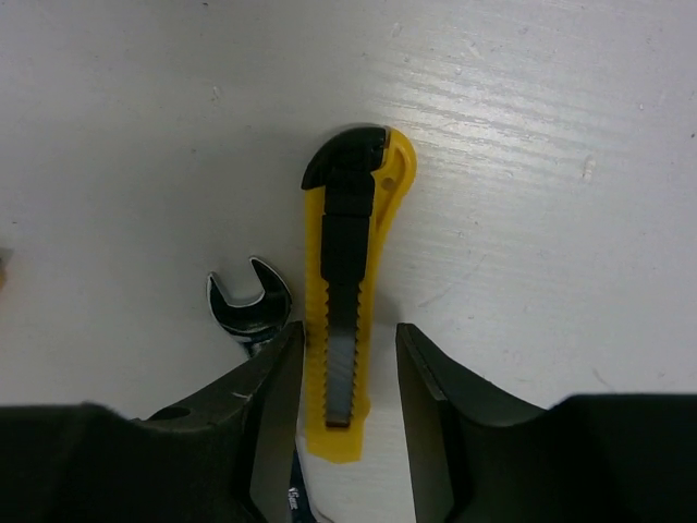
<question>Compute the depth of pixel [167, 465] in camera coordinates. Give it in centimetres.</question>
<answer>4.8 cm</answer>
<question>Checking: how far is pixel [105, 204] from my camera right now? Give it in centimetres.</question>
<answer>14.2 cm</answer>
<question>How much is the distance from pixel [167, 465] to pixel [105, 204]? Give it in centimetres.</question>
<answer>12.0 cm</answer>
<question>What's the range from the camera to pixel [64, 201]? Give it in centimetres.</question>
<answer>14.1 cm</answer>
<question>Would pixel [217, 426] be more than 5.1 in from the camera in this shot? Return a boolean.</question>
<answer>false</answer>
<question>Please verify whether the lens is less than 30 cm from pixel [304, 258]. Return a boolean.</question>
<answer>true</answer>
